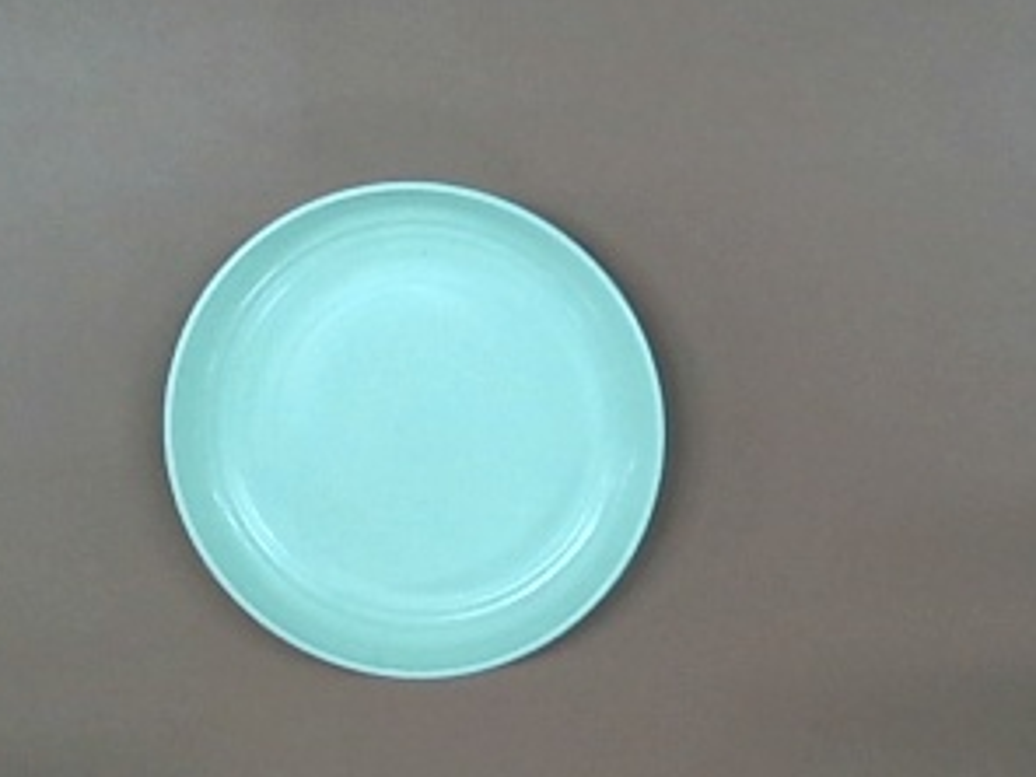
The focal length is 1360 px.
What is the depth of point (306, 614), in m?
0.561
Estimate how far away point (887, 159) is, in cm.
54.2
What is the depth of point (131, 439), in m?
0.565
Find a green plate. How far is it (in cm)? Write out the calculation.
Pixel: (411, 432)
Endpoints: (162, 430), (666, 430)
Size in the image = 666 - 162 = 504 px
Physical size ≈ 20.0 cm
Depth = focal length · physical size / size in the image = 1360 · 20.0 / 504 = 54.0 cm
